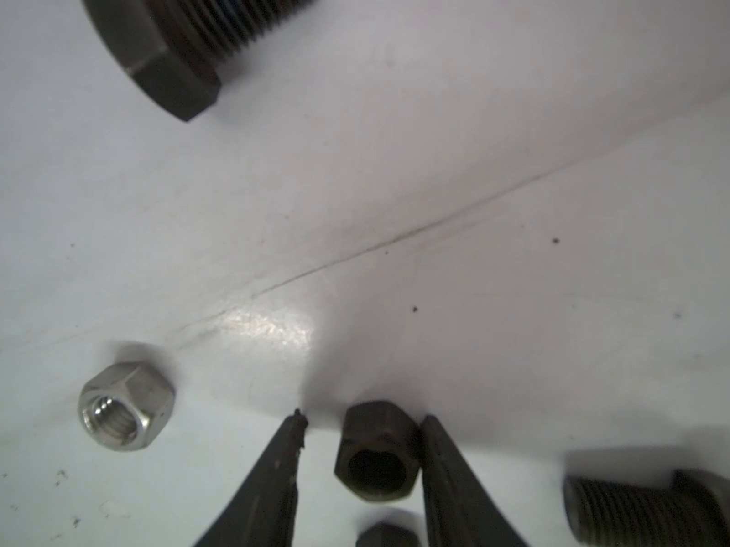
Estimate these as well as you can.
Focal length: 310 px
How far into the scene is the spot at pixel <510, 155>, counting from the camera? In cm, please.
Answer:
7.1 cm.
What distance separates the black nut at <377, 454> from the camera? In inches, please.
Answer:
3.7 in.
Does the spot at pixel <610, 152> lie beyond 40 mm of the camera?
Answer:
Yes.
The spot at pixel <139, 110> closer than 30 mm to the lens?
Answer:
No.
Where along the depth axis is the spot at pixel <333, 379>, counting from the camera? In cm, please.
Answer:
9.7 cm.
